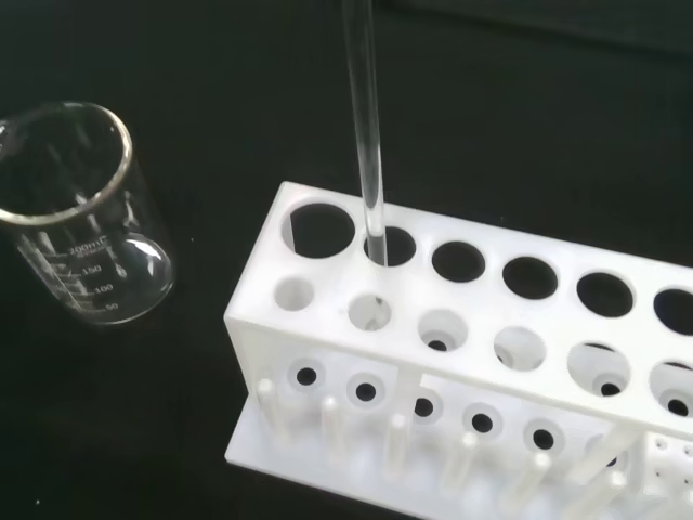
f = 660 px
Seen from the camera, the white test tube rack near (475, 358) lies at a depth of 24.1 centimetres.
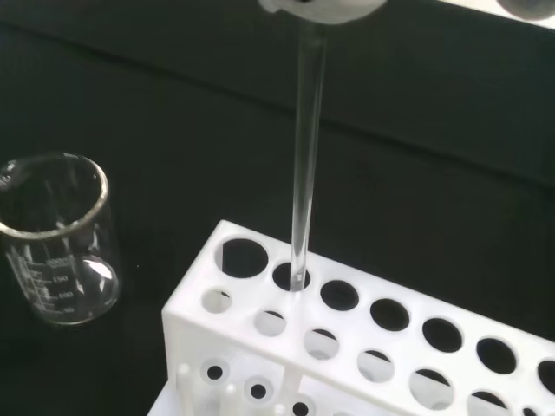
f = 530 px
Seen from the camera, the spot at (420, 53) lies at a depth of 63.4 centimetres.
